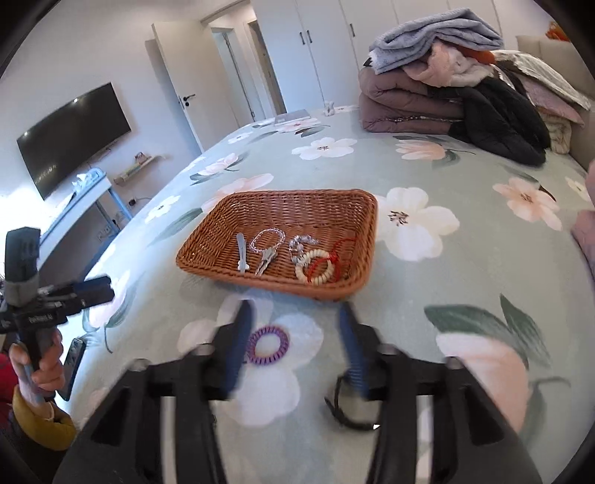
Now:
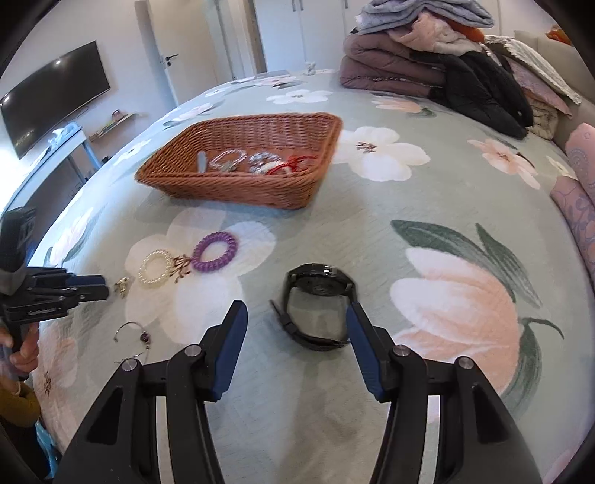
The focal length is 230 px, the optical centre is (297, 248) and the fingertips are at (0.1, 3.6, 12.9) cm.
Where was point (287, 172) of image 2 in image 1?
[330, 268]
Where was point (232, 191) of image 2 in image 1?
[279, 290]
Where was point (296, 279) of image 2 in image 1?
[343, 375]
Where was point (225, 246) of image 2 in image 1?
[277, 340]
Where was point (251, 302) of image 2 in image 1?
[306, 392]
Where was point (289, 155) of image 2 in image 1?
[327, 237]
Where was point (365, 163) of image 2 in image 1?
[399, 238]
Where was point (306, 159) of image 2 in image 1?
[344, 242]
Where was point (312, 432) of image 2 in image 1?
out of view
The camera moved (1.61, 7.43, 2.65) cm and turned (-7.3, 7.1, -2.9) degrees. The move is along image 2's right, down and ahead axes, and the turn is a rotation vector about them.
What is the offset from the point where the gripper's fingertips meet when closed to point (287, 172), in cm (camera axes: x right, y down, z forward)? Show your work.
Same point in image 1: (330, 268)
Lens distortion: small
Corrected for the turn = (330, 268) rotated by (7.3, -7.1, 2.9) degrees = (301, 239)
Shift in y = 239 − 172 = 67 px
Pixels from centre = 239 − 248 = -9 px
Depth = (focal length × move down − pixels from centre × move ahead) ÷ shift = (230 × 7.43 − (-9) × 2.65) ÷ 67 = (1708.9 − (-23.85)) ÷ 67 = 1732.75 ÷ 67 = 25.9 cm
Right of the camera ≈ -1.1 cm
Down from the camera ≈ -8.9 cm
From the fingertips = (right, down, depth) − fingertips = (-1.1, -8.9, 25.9) − (0.1, 3.6, 12.9) = (-1.2, -12.5, 13.0) cm
Would the fingertips close on that exact spot? no
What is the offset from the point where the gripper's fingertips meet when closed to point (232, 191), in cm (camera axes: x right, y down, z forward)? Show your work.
Same point in image 1: (279, 290)
Lens distortion: small
Corrected for the turn = (279, 290) rotated by (7.3, -7.1, 2.9) degrees = (249, 259)
Shift in y = 259 − 191 = 68 px
Pixels from centre = 259 − 248 = 11 px
Depth = (focal length × move down − pixels from centre × move ahead) ÷ shift = (230 × 7.43 − 11 × 2.65) ÷ 68 = (1708.9 − 29.15) ÷ 68 = 1679.75 ÷ 68 = 24.7 cm
Right of the camera ≈ -7.3 cm
Down from the camera ≈ -6.4 cm
From the fingertips = (right, down, depth) − fingertips = (-7.3, -6.4, 24.7) − (0.1, 3.6, 12.9) = (-7.4, -10.0, 11.8) cm
Would the fingertips close on that exact spot? no
